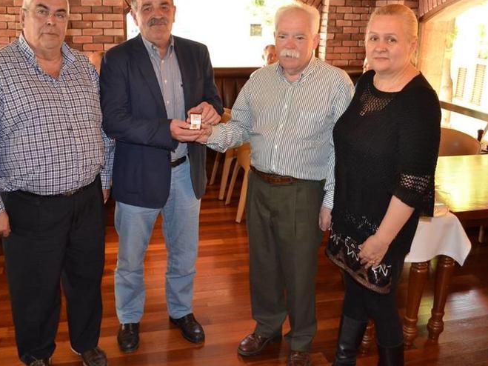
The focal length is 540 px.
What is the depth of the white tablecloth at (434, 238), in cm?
251.2
